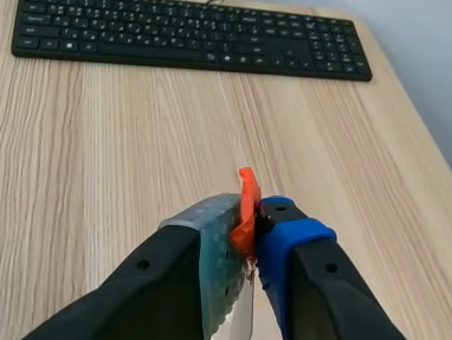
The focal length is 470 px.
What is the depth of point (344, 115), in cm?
55.0
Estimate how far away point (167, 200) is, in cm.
41.6
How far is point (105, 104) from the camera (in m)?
0.466
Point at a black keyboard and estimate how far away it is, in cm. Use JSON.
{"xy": [73, 24], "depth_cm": 50.7}
